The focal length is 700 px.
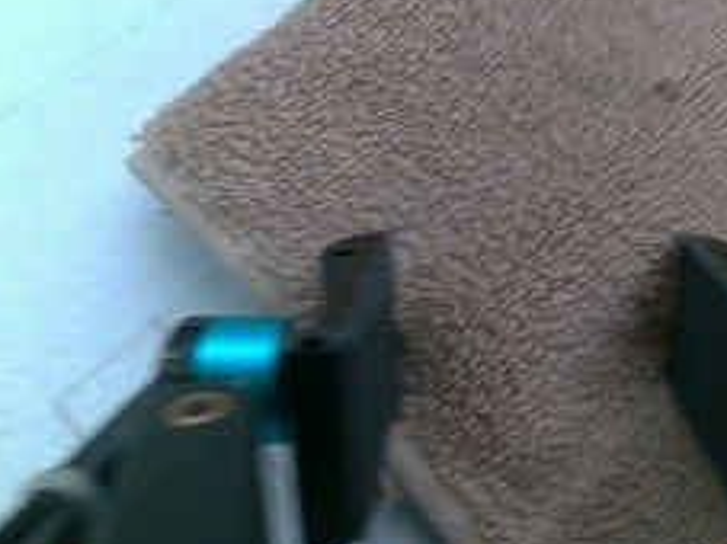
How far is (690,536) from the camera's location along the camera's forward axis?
0.084 m

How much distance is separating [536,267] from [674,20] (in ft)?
0.216

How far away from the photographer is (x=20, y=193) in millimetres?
138

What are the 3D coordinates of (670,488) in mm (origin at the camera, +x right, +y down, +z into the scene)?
(40, 28, 86)

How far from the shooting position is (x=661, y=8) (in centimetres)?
12.9

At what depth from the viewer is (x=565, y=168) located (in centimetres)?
11.1

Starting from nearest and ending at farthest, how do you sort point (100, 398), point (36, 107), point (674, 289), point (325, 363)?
point (325, 363) < point (674, 289) < point (100, 398) < point (36, 107)

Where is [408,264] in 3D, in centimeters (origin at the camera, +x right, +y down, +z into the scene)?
(0.7, -0.1, 10.4)

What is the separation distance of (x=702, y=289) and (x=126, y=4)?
12.9cm

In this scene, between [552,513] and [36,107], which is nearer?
[552,513]

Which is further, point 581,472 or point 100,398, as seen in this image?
point 100,398

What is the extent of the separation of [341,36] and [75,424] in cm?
7.8

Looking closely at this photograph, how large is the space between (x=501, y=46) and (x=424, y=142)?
0.089ft

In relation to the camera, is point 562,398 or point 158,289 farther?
point 158,289

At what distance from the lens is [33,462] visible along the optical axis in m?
0.118

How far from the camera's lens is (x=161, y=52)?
0.147m

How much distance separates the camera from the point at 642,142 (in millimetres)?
113

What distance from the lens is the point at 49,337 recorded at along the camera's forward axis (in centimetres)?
12.6

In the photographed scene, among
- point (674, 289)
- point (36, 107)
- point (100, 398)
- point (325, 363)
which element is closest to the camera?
point (325, 363)

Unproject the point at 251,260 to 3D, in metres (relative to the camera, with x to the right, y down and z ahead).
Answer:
(-0.015, -0.002, 0.102)

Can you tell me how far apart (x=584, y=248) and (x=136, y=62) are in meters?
0.098

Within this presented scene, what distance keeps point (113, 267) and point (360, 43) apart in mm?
59

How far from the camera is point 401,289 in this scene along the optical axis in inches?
4.02
